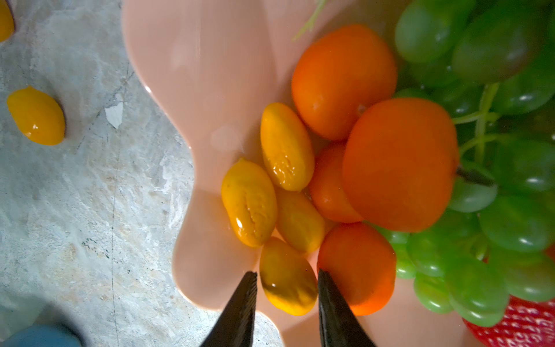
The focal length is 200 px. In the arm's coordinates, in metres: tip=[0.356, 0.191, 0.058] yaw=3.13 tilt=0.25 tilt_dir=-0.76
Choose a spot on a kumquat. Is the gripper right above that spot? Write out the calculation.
Kumquat: pixel (285, 286)
Where the gripper would land: (283, 282)
Offset right in the image: about 0.002 m
Offset up in the image: about 0.001 m
Image right, in the arm's axes = (cos(yaw), sin(yaw)) = (cos(3.13), sin(3.13)) = (-1.000, 0.012)
Image up, in the arm's axes = (-sin(yaw), cos(yaw)) = (-0.012, -1.000)
Move = offset right * image right + offset up * image up = 0.002 * (-1.000, 0.012) + 0.001 * (-0.012, -1.000) = (-0.002, -0.001) m
Goal = tip + move = (0.356, 0.191) + (-0.002, -0.001) = (0.354, 0.190) m
Distance to move = sqrt((-0.002)^2 + (-0.001)^2) = 0.002 m
Lined up (within 0.02 m)? 0.002 < 0.02, so yes
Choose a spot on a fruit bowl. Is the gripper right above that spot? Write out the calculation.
Fruit bowl: pixel (204, 60)
Where the gripper would land: (283, 282)
Offset right in the image: about -0.029 m
Offset up in the image: about 0.092 m
Image right, in the arm's axes = (cos(yaw), sin(yaw)) = (cos(3.13), sin(3.13)) = (-1.000, 0.012)
Image up, in the arm's axes = (-sin(yaw), cos(yaw)) = (-0.012, -1.000)
Move = offset right * image right + offset up * image up = -0.029 * (-1.000, 0.012) + 0.092 * (-0.012, -1.000) = (0.028, -0.092) m
Goal = tip + move = (0.356, 0.191) + (0.028, -0.092) = (0.384, 0.099) m
Distance to move = sqrt(0.028^2 + (-0.092)^2) = 0.096 m
Lined up (within 0.02 m)? 0.096 >= 0.02, so no
